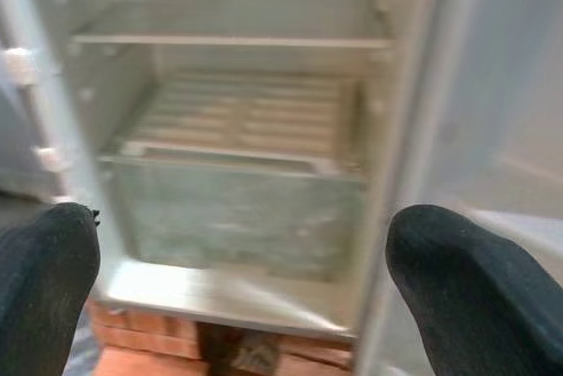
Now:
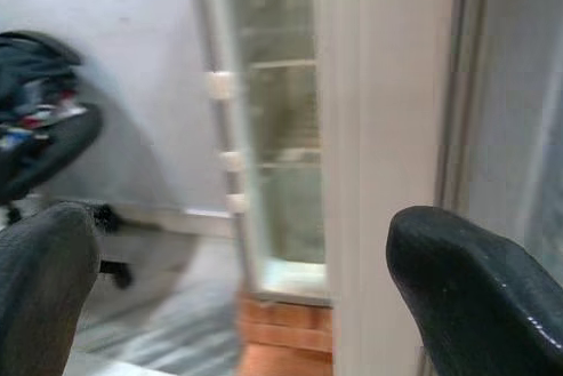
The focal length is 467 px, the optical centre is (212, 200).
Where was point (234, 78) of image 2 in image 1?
[37, 56]
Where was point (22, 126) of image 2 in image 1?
out of view
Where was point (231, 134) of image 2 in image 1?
[42, 126]
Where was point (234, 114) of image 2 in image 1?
[44, 102]
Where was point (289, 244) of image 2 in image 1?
[143, 244]
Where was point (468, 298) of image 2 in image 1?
on the gripper
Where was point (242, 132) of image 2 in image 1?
[61, 122]
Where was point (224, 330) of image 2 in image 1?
[88, 326]
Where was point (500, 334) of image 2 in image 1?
on the gripper
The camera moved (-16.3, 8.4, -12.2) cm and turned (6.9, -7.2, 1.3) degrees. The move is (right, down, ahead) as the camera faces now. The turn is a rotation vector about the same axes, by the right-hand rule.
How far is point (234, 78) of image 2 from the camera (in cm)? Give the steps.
Same point in image 1: (37, 56)
Lens distortion: small
Corrected for the turn = (37, 56) rotated by (-6.9, 7.2, -1.3) degrees = (103, 123)
Disparity in x = 103 - 234 = -131 px
Pixels from centre = 103 - 212 = -109 px
Depth = (focal length * move right - pixels from centre * move ahead) / disparity = (467 * (-16.3) - (-109) * (-12.2)) / (-131) = (-7612.1 - 1329.8) / (-131) = -8941.9 / (-131) = 68.3 cm
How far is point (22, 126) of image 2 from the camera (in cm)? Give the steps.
Same point in image 1: out of view, so can't triangulate
Depth by eye ~ 107.2 cm
